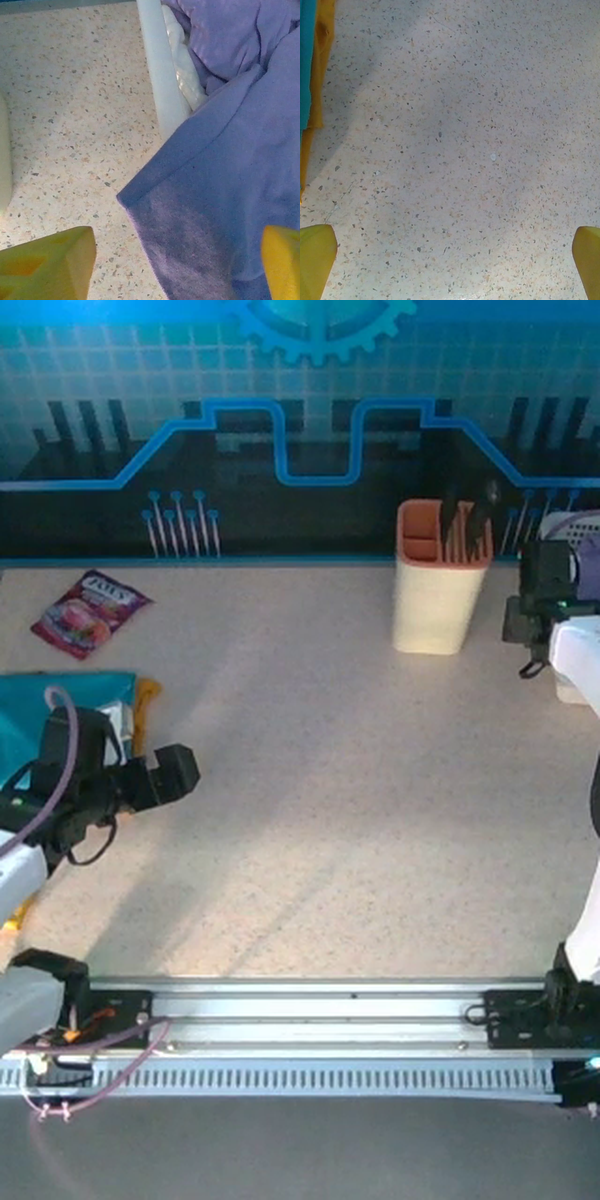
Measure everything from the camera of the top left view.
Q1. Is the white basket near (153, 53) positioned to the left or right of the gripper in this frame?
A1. Pretty sure it's left.

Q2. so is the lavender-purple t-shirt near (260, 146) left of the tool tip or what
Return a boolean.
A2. False

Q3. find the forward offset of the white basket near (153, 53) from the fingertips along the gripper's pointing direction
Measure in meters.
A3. Looks like 0.074 meters.

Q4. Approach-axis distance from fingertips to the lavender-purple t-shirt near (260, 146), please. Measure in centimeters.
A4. 8.4 centimeters from the fingertips.

